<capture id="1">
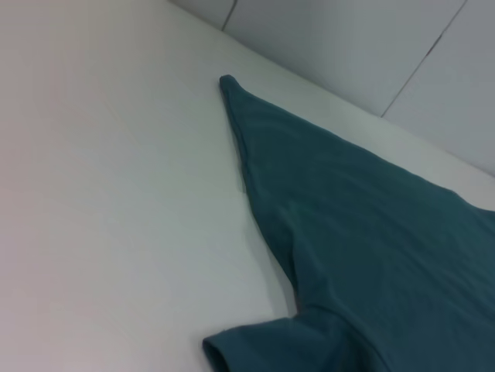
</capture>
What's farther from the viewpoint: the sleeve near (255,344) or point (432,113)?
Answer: Point (432,113).
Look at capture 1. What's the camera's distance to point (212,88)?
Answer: Approx. 58.5cm.
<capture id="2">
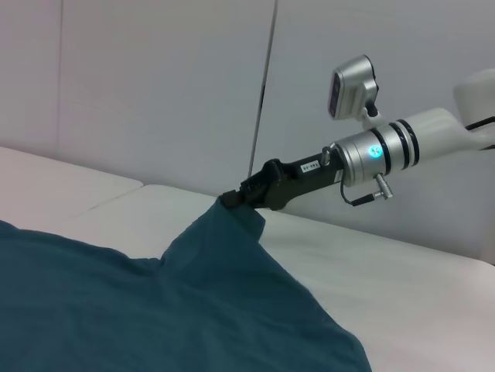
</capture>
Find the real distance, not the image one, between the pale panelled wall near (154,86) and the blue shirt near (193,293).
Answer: Approx. 46.9cm.
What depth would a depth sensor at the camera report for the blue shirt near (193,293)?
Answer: Approx. 45.8cm.
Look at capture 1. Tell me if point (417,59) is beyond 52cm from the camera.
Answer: Yes.
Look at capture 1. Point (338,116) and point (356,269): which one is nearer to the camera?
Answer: Point (356,269).
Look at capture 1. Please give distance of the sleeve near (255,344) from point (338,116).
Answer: Approx. 63.8cm.
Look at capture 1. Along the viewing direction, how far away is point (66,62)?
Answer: Approx. 42.7cm.
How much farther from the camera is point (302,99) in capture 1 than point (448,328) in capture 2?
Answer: 29.3cm.
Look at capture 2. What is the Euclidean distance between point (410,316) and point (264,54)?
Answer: Approx. 45.1cm.
